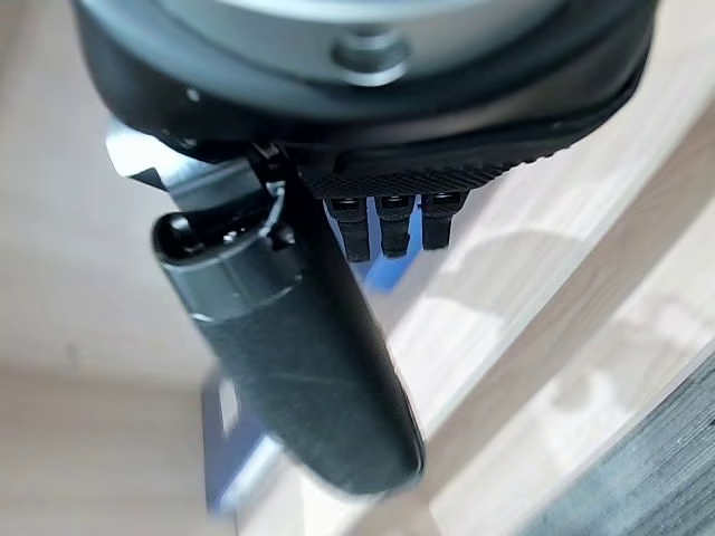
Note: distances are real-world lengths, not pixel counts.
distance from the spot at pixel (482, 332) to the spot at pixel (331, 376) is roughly 0.21 m
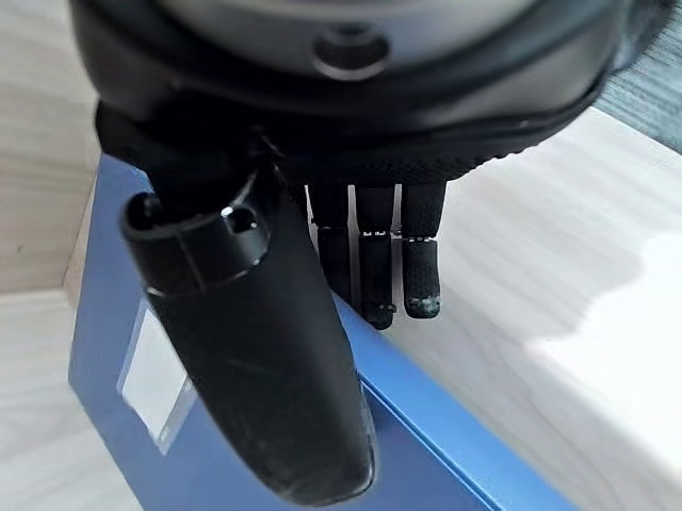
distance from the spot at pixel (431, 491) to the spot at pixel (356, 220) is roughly 0.10 m
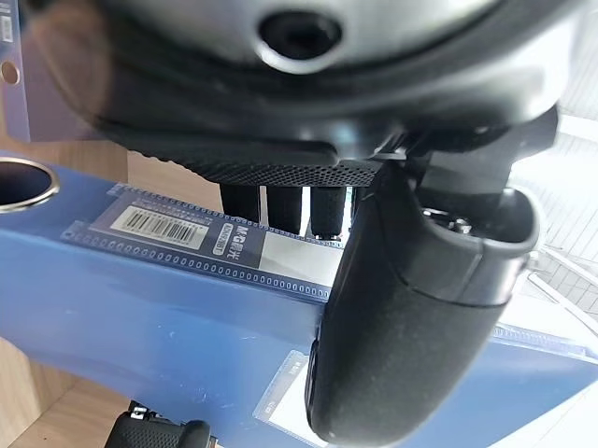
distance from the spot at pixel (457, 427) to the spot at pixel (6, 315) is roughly 0.22 m
